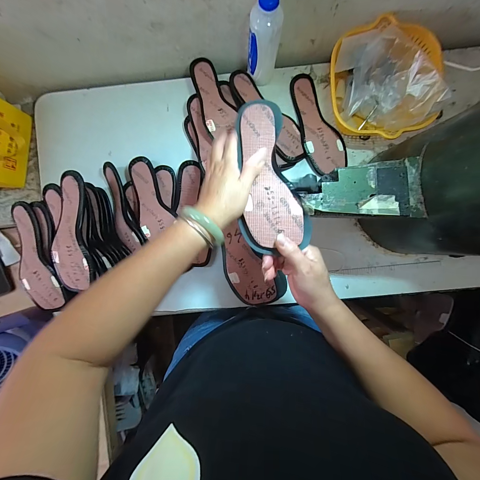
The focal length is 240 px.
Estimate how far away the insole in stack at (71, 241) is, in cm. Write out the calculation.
Endpoints: (64, 172), (77, 292)
Real size: about 22.4 cm
Size in pixels = sqrt((77 - 64)^2 + (292 - 172)^2) = 121 px
Depth = focal length * real size / size in pixels = 240 * 22.4 / 121 = 44.4 cm
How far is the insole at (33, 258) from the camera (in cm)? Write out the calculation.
Endpoints: (14, 204), (53, 310)
Real size: about 21.9 cm
Size in pixels = sqrt((53 - 14)^2 + (310 - 204)^2) = 113 px
Depth = focal length * real size / size in pixels = 240 * 21.9 / 113 = 46.5 cm
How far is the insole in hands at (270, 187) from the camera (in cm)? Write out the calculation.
Endpoints: (238, 110), (276, 254)
Real size: about 22.2 cm
Size in pixels = sqrt((276 - 238)^2 + (254 - 110)^2) = 149 px
Depth = focal length * real size / size in pixels = 240 * 22.2 / 149 = 35.8 cm
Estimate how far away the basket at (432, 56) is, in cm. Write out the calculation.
Endpoints: (387, 13), (387, 140)
Real size: about 24.6 cm
Size in pixels = 140 - 13 = 127 px
Depth = focal length * real size / size in pixels = 240 * 24.6 / 127 = 46.5 cm
